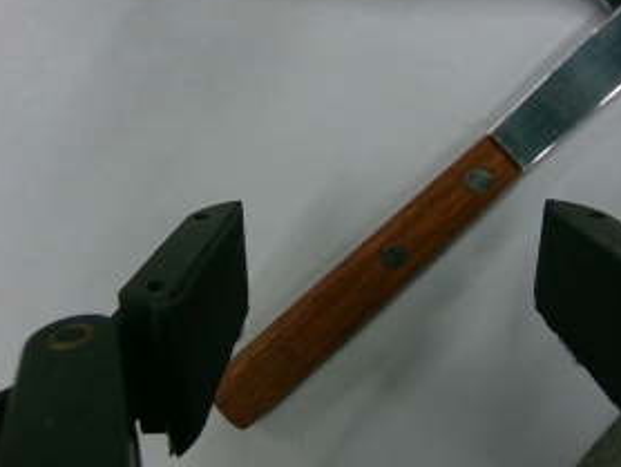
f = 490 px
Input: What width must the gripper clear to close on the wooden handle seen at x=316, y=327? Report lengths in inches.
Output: 0.6 in
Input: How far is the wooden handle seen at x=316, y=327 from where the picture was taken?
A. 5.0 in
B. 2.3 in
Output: A
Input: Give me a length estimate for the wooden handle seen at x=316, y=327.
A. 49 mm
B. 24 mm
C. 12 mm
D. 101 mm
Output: D
